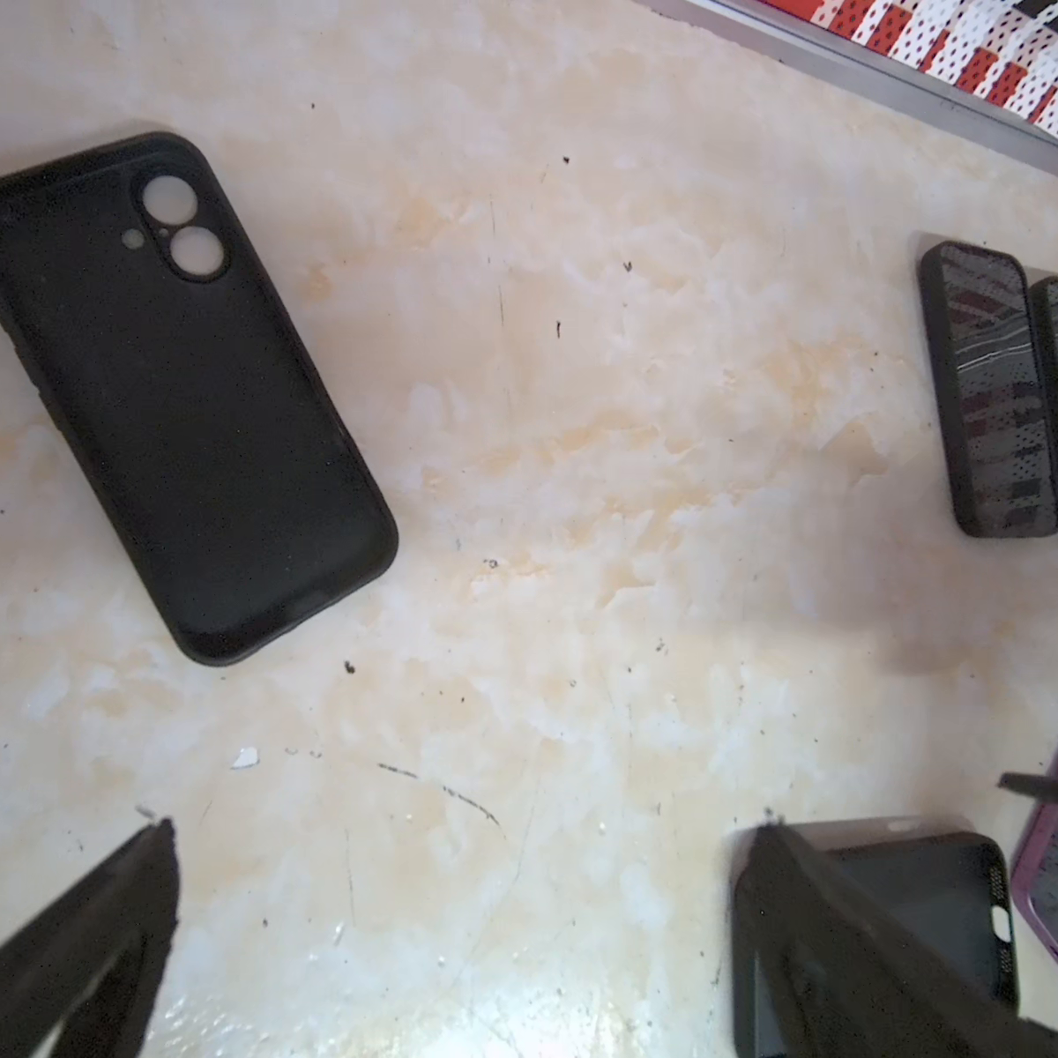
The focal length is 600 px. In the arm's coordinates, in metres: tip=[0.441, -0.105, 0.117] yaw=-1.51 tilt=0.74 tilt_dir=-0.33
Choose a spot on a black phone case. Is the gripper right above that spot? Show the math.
Black phone case: at (172, 372)
Where the gripper would land: (349, 763)
Error right in the picture ≈ -0.060 m
Error up in the picture ≈ 0.115 m
Picture right, in the arm's axes = (cos(yaw), sin(yaw)) = (cos(-1.51), sin(-1.51)) = (0.061, -0.998)
Picture up, in the arm's axes = (-sin(yaw), cos(yaw)) = (0.998, 0.061)
Move = error right × picture right + error up × picture up = -0.060 × (0.061, -0.998) + 0.115 × (0.998, 0.061) = (0.111, 0.067) m
Target = tip + move = (0.441, -0.105) + (0.111, 0.067) = (0.552, -0.038) m
Length of the move = √(0.111² + 0.067²) = 0.130 m
Lined up (within 0.02 m)? 0.130 ≥ 0.02, so no
